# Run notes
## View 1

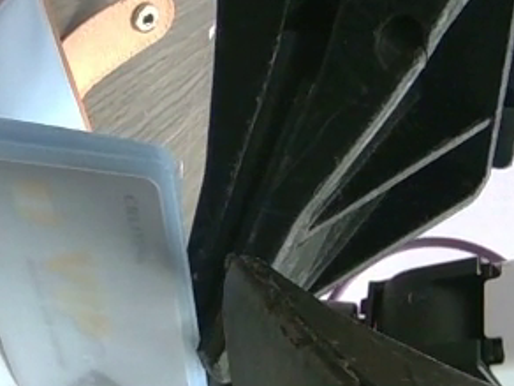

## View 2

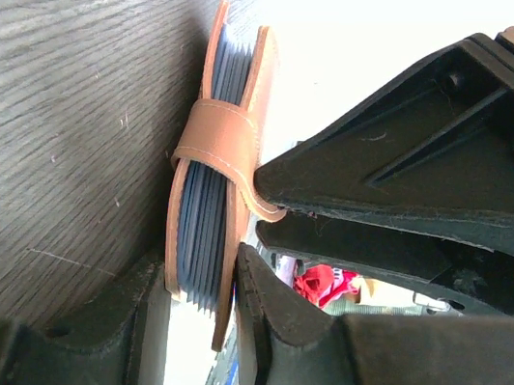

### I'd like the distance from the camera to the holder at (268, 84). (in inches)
5.9in from the camera.

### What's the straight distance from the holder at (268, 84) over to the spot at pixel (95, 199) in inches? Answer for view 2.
Close to 3.0in.

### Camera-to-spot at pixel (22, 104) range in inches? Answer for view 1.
About 7.5in from the camera.

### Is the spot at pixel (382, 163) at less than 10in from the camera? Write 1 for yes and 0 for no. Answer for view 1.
1

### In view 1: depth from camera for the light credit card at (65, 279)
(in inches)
It's about 6.3in away.

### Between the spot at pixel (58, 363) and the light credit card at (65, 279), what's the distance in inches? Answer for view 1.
Estimated: 1.3in.

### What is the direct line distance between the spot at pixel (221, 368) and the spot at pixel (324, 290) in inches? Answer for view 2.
I'd say 28.4in.

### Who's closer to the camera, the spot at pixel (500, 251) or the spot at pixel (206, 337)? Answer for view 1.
The closer one is the spot at pixel (206, 337).

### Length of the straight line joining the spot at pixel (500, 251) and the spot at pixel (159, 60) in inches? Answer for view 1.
About 20.3in apart.

